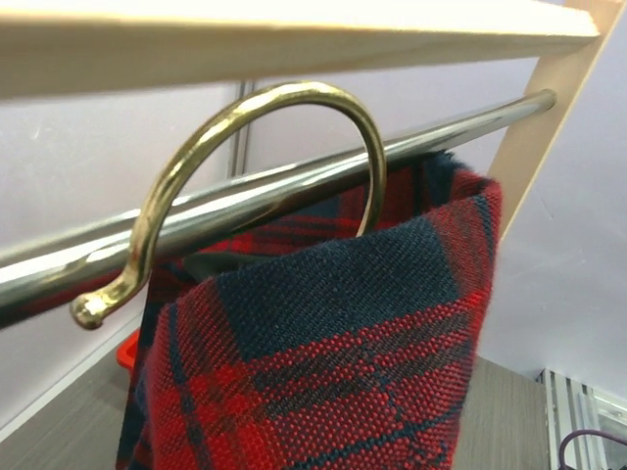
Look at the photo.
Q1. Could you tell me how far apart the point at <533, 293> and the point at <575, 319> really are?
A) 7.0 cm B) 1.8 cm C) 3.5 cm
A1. A

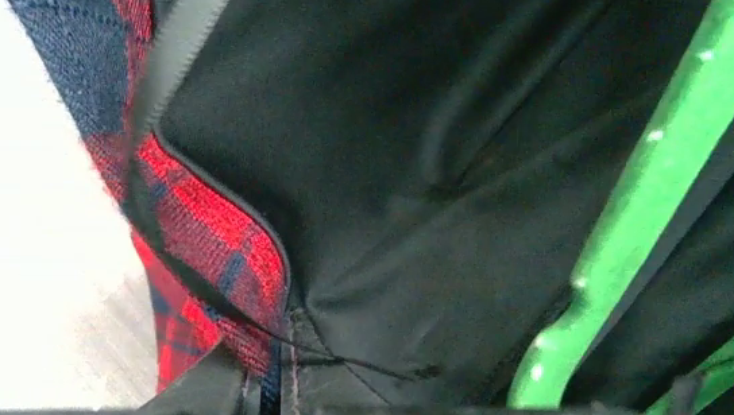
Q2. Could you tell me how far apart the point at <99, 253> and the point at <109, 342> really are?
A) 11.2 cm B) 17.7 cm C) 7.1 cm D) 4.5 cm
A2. C

